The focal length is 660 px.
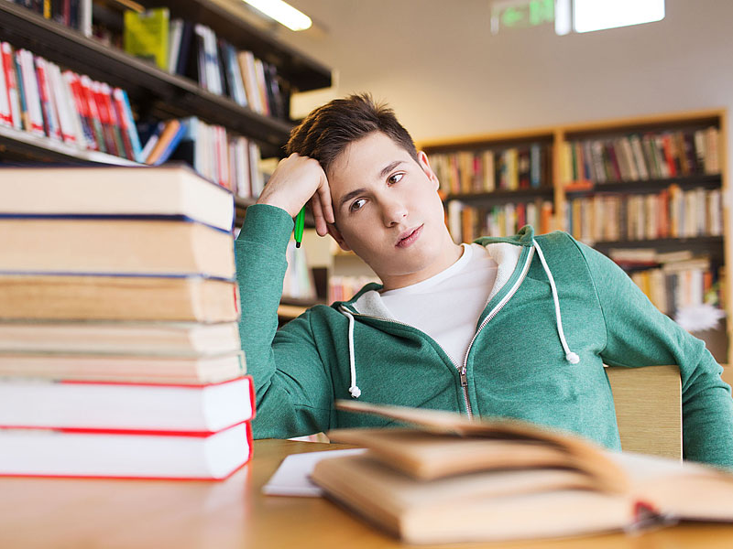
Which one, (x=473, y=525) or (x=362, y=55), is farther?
(x=362, y=55)

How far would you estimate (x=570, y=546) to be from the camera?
358 mm

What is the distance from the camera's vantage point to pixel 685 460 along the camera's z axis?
1.08 meters

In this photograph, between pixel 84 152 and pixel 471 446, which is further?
pixel 84 152

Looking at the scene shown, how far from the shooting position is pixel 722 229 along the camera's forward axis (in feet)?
12.0

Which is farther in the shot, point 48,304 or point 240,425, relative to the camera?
point 240,425

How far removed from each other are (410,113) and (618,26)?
1419 mm

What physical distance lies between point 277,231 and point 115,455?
0.56 m

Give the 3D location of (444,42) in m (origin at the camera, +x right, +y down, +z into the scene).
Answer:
(0.54, -1.60, 4.54)

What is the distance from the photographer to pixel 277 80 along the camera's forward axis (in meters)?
3.29

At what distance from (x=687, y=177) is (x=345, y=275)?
225cm

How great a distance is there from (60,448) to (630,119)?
12.9ft

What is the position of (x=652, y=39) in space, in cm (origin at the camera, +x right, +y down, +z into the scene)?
(173, -142, 400)

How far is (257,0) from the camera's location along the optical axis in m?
3.27

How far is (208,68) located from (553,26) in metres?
2.49

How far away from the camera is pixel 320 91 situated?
3.48 m

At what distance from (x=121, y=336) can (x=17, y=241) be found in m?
0.10

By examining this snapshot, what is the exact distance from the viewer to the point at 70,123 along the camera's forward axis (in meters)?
2.17

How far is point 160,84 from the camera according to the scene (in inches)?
101

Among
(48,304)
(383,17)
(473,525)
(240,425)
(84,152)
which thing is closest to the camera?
(473,525)

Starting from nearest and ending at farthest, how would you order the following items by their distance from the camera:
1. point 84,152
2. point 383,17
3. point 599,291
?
point 599,291, point 84,152, point 383,17

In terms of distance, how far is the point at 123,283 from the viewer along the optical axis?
1.58 feet

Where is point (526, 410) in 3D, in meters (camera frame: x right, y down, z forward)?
(0.24, 0.21, 1.01)
